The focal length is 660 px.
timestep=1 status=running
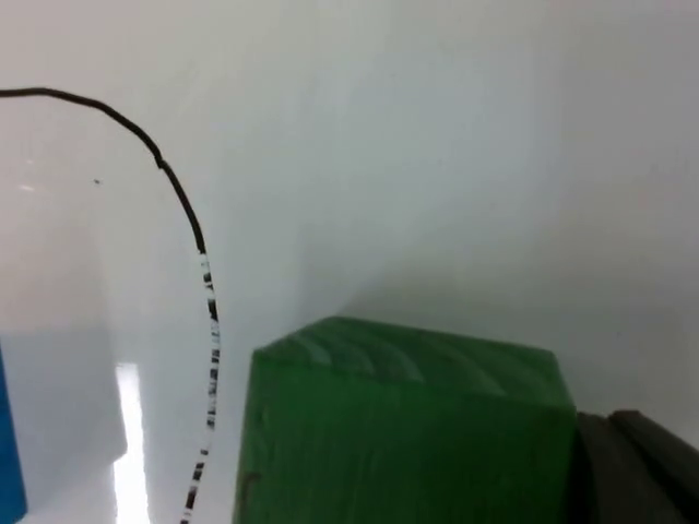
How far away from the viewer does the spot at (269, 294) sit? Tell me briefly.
Looks like 155 millimetres.

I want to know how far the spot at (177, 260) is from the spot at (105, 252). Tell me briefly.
My estimate is 19 millimetres.

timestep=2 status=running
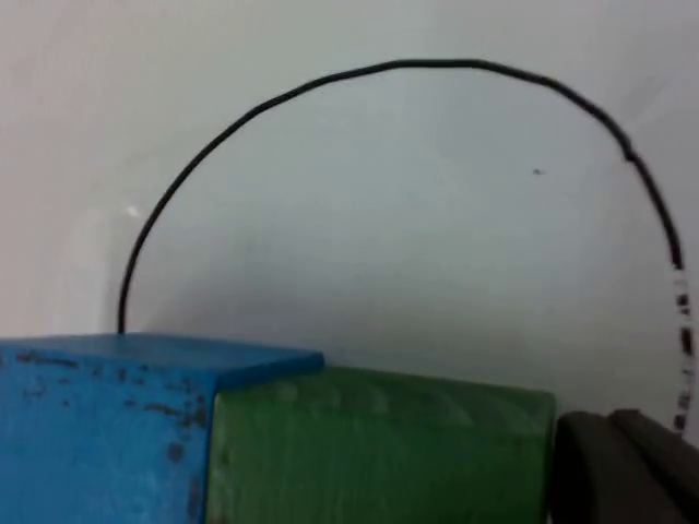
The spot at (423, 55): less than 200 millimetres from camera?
Yep.

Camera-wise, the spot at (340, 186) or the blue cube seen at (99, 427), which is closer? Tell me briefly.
The blue cube seen at (99, 427) is closer to the camera.

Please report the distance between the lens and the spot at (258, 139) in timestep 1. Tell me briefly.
154 millimetres, roughly.

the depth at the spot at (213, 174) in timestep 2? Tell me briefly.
That's 159 millimetres.

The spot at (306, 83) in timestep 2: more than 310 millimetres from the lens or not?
Nope.

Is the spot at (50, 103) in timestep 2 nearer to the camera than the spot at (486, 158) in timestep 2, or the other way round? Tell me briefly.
Looks like the spot at (486, 158) in timestep 2.

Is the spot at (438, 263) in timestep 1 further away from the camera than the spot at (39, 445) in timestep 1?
Nope.

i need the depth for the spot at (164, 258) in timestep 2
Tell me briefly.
It's 162 millimetres away.

